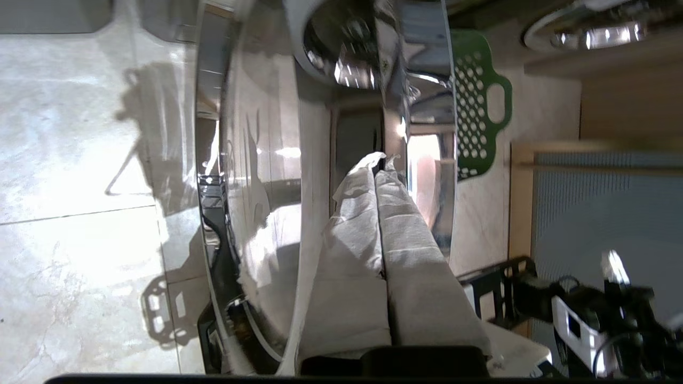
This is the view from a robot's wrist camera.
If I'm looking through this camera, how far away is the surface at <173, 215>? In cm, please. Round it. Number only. 90
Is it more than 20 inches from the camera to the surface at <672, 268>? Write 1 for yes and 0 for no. 1
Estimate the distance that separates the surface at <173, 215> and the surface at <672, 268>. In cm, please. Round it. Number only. 153
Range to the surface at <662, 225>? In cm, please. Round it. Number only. 111
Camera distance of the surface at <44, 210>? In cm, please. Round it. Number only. 78
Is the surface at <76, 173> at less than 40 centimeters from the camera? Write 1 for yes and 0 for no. 0
